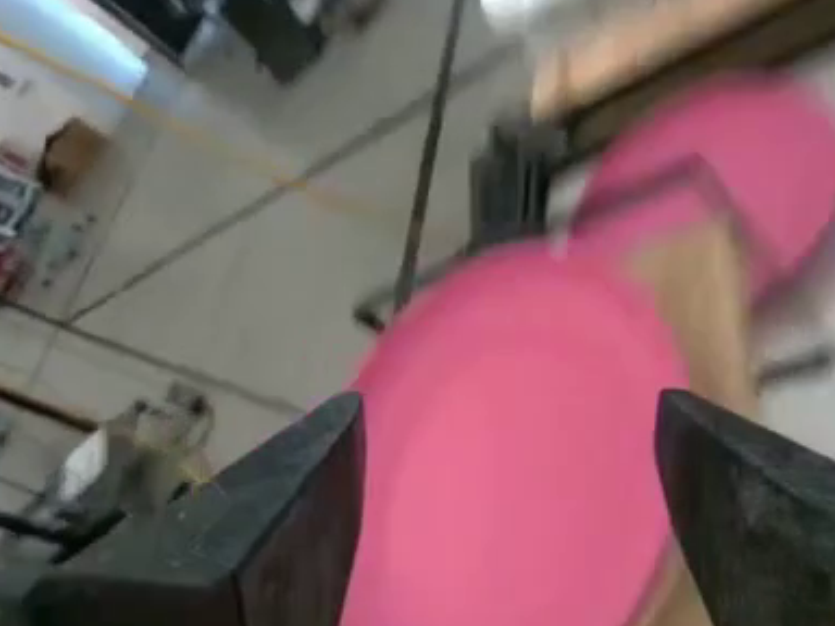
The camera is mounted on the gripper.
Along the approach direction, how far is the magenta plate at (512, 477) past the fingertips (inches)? About 6.1 in
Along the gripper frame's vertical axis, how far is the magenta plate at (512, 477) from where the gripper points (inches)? Down by 4.4 in
